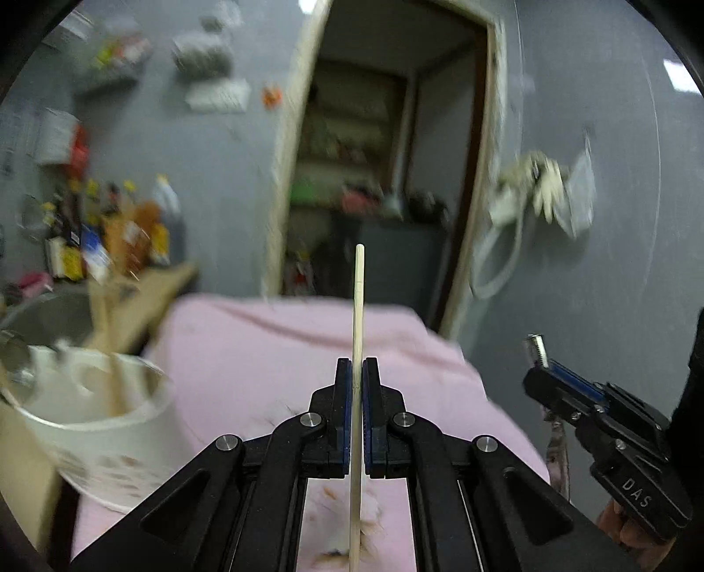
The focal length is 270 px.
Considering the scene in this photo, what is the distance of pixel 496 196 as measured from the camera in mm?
855

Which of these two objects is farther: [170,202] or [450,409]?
[170,202]

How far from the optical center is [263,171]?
2.200 feet

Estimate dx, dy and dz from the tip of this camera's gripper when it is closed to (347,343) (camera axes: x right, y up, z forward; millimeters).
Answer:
(-9, -38, 284)

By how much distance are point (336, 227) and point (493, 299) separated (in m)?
0.933

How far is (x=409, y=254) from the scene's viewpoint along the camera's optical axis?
1293mm

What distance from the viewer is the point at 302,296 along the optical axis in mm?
1791

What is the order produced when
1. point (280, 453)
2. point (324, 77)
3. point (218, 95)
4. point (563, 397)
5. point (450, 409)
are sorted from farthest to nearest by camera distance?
point (324, 77)
point (218, 95)
point (450, 409)
point (563, 397)
point (280, 453)

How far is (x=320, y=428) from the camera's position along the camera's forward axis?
7.4cm

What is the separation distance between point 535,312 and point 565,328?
141mm

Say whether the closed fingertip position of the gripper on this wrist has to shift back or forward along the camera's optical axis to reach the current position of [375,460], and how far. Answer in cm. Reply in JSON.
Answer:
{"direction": "back", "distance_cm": 6.2}

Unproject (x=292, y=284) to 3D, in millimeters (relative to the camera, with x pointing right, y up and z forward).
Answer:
(-414, 81, 1810)

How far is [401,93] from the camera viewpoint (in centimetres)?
167.3

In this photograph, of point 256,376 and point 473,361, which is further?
point 473,361

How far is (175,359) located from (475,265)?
85.9 centimetres

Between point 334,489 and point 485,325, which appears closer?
point 334,489

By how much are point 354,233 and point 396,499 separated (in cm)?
115.0

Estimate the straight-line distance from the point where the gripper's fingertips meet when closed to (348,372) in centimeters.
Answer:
1.7

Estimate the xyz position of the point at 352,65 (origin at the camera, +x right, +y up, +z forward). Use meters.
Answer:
(-0.008, 1.840, 1.559)

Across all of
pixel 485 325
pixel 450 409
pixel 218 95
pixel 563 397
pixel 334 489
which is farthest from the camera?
pixel 485 325

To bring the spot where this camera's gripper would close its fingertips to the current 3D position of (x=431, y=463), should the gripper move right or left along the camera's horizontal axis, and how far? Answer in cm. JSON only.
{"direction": "right", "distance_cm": 2.1}

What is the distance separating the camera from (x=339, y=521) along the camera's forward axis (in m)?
0.167

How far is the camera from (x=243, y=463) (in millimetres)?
60

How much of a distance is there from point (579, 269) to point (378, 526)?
2.722 ft

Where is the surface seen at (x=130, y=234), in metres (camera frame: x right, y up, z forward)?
(-0.585, 0.164, 0.512)

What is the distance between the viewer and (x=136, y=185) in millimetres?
559

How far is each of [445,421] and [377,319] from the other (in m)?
0.240
